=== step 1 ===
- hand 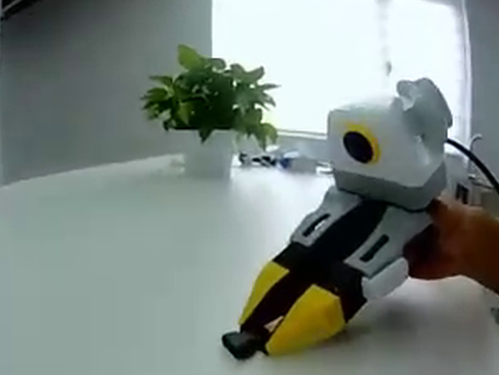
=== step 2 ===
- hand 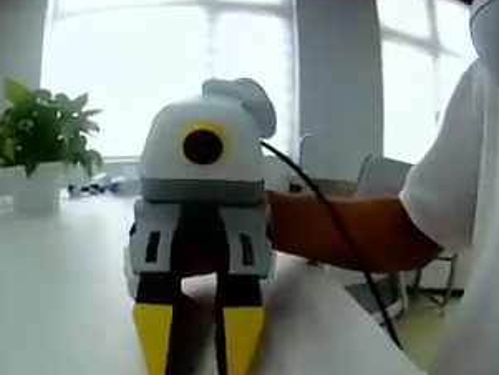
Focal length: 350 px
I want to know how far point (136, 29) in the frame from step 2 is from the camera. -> 2184 mm from the camera.
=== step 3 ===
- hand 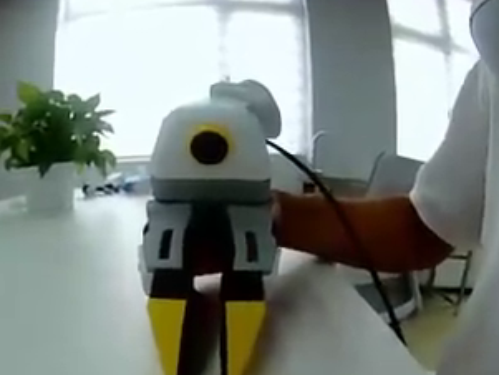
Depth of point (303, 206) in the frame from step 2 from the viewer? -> It's about 344 mm away.
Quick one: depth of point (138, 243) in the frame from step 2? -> Maybe 199 mm.
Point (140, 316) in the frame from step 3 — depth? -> 237 mm or so.
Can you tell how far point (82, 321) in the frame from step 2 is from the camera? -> The camera is 216 mm from point (82, 321) in the frame from step 2.
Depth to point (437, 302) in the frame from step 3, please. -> About 2329 mm.
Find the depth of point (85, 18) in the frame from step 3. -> I'd say 2157 mm.
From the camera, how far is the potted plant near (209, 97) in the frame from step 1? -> The depth is 864 mm.
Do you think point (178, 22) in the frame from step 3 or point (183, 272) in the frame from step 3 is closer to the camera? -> Should be point (183, 272) in the frame from step 3.
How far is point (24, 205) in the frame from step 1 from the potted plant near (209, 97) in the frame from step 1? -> Close to 502 mm.
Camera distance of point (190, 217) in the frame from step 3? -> Point (190, 217) in the frame from step 3 sits about 222 mm away.
